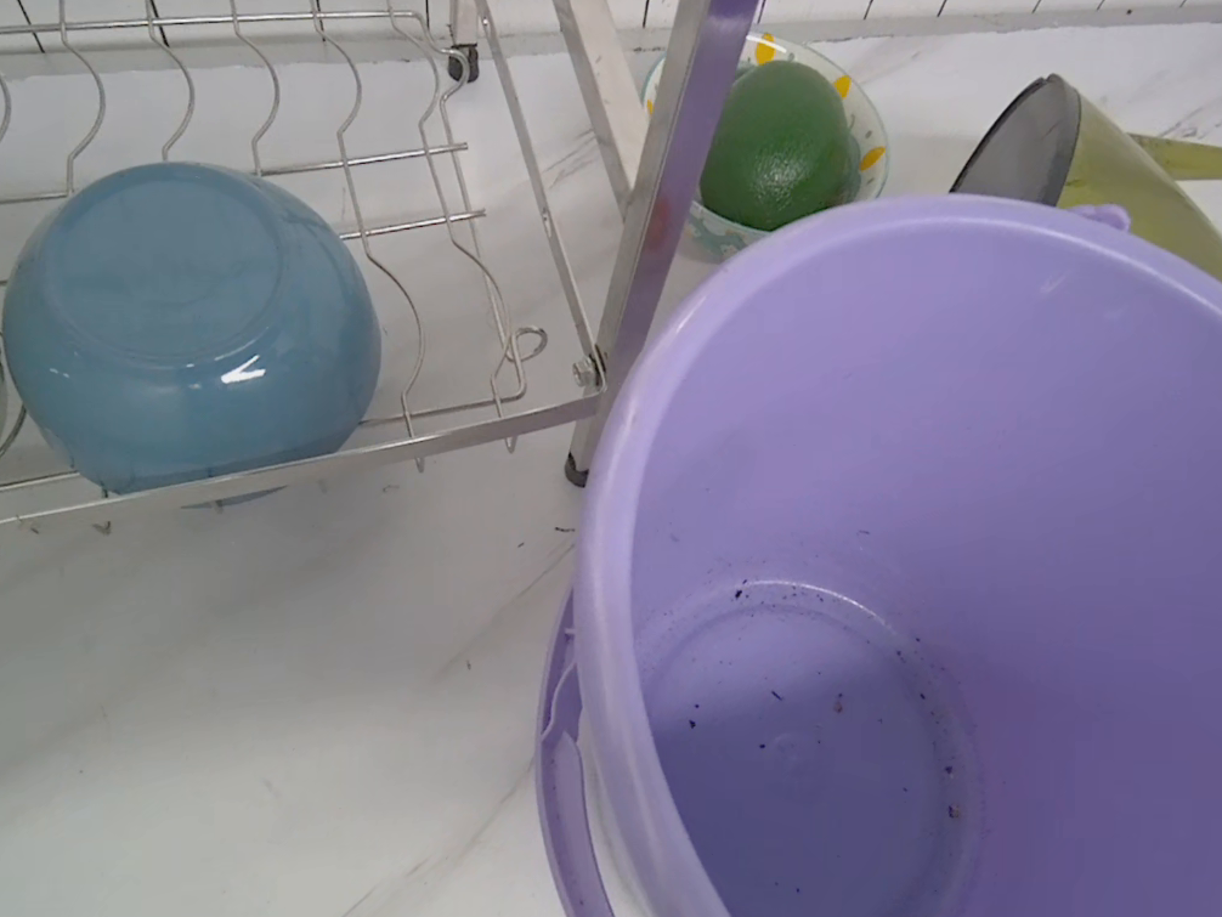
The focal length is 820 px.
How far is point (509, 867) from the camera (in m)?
0.293
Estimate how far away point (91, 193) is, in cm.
25.0
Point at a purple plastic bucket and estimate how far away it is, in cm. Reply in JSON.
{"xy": [1059, 553], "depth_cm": 26.3}
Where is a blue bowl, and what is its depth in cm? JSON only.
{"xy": [193, 346], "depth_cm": 24.0}
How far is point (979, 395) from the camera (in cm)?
23.9
